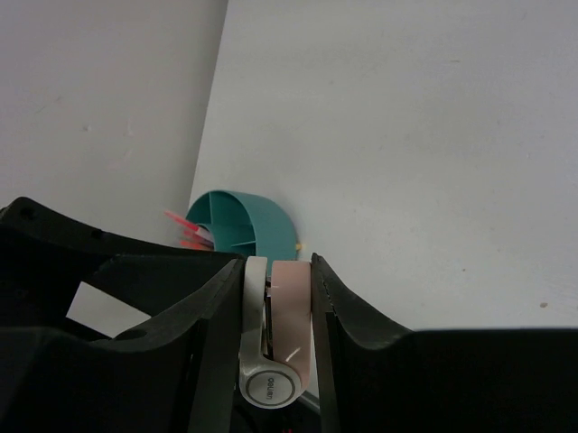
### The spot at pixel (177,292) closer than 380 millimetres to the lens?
yes

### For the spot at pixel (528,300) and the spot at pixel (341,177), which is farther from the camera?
spot at pixel (341,177)

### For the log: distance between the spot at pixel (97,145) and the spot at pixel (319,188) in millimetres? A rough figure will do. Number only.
342

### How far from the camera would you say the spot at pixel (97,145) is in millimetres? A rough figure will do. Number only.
533

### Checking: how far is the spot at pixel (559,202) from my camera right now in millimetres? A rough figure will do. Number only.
310

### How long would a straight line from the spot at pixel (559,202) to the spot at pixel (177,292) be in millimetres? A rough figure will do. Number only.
325

